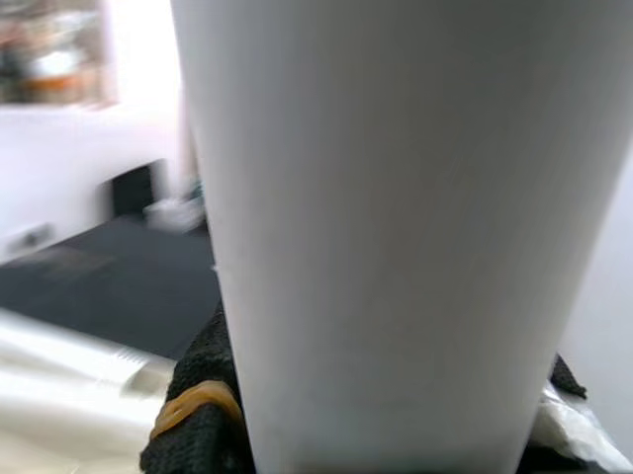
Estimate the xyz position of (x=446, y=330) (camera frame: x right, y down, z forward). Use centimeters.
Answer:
(1.6, 1.2, 5.0)

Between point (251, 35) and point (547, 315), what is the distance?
0.167ft

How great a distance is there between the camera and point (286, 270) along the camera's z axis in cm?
5.1

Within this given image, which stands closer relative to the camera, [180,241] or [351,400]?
[351,400]

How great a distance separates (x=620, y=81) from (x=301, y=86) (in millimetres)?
32

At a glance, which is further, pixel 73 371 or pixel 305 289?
pixel 73 371

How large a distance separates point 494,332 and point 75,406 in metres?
0.368

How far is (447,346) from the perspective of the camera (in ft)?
0.168

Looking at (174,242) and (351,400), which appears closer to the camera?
(351,400)

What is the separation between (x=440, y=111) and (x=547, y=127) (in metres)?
0.011

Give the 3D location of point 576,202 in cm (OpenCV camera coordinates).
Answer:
(3.0, -0.4, 4.6)

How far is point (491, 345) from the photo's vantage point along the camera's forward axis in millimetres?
52

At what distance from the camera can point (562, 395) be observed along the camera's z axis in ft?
0.220

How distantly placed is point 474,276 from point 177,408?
0.048 m

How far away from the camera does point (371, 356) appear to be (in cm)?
5.3

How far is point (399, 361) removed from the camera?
5.3 cm

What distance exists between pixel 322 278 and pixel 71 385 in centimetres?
36.8

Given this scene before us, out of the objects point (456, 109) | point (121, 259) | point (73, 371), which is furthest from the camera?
point (121, 259)

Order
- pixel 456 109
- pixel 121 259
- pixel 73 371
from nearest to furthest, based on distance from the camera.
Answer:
pixel 456 109, pixel 73 371, pixel 121 259

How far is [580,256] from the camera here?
0.052m

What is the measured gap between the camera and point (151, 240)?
0.777 metres

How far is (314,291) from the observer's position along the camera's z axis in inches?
1.98

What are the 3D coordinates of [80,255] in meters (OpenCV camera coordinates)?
(-0.422, 0.036, 0.706)
